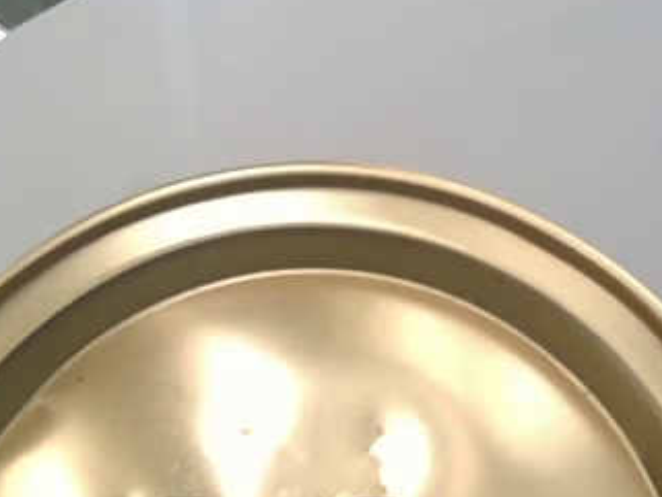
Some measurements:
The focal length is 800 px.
Euclidean the surface at (520, 153)–the surface at (254, 130) (millimeters):
78
the surface at (425, 166) camera range (millimeters):
233
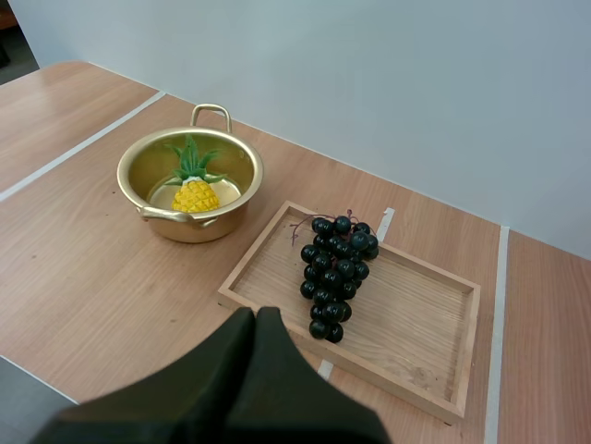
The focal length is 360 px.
Euclidean the tray at (416, 315)–the surface at (81, 57) (millimeters):
748
the tray at (416, 315) camera range (millimeters):
400
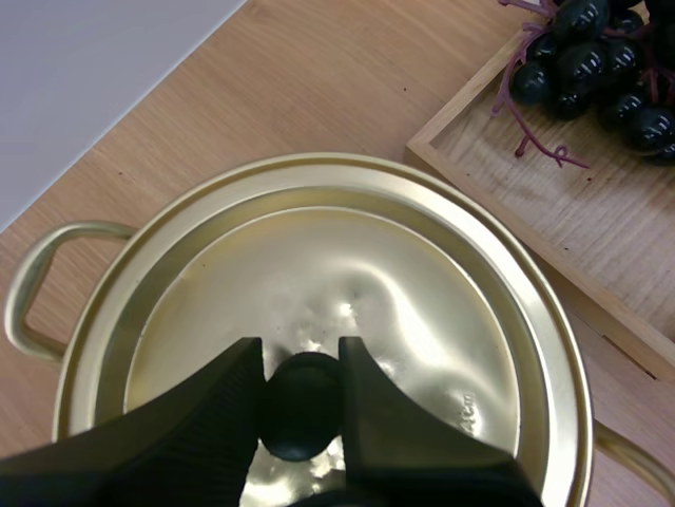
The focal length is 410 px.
Euclidean the surface at (181, 95)–the black knob at (300, 411) (millimeters):
211
the black knob at (300, 411) camera range (millimeters):
113
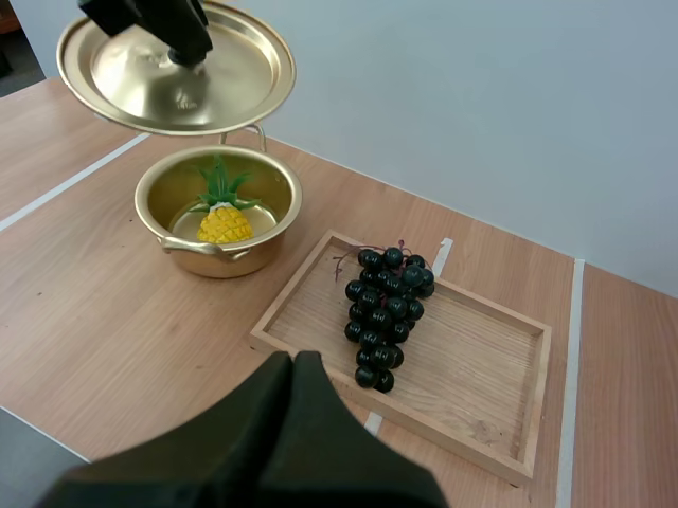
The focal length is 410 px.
Euclidean the glossy grapes at (389, 311)–the surface at (242, 348) (millimeters):
142
the glossy grapes at (389, 311) camera range (millimeters):
371
